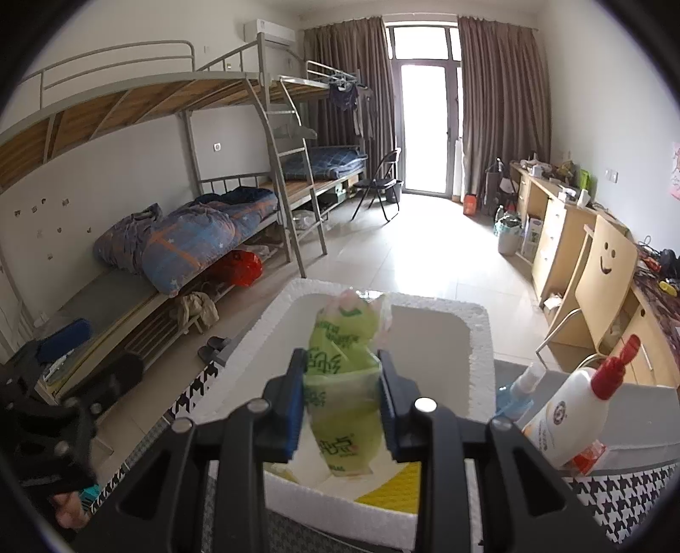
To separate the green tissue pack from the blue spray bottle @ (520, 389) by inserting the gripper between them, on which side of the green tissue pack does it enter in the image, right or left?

right

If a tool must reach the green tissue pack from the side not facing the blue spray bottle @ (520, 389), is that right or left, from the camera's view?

left

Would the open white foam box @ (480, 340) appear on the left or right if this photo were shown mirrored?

left

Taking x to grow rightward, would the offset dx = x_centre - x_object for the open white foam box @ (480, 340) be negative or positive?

negative

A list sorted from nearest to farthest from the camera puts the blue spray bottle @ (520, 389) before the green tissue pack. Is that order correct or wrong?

wrong

